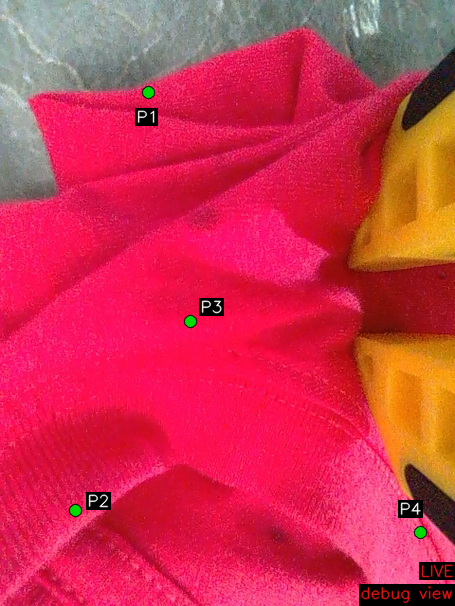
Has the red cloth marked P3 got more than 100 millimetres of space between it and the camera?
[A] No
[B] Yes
A
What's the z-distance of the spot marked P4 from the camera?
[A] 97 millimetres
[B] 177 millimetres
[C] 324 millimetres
A
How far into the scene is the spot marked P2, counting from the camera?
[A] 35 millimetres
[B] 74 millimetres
B
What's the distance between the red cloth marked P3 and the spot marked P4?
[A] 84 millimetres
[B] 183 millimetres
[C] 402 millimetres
A
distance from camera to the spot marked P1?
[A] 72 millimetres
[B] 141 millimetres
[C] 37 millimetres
A
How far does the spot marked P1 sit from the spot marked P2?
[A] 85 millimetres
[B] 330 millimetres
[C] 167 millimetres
A
